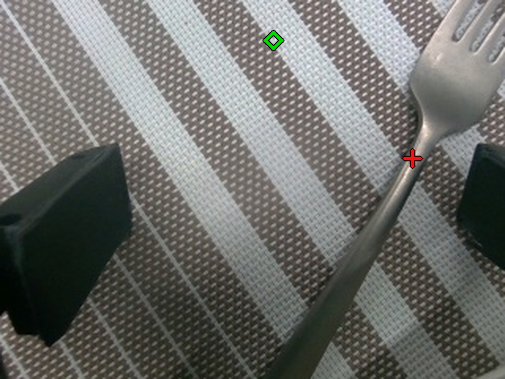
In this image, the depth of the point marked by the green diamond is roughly 9.6 cm.
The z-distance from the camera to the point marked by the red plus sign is 8.9 cm.
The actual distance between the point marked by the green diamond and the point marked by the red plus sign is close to 5.0 cm.
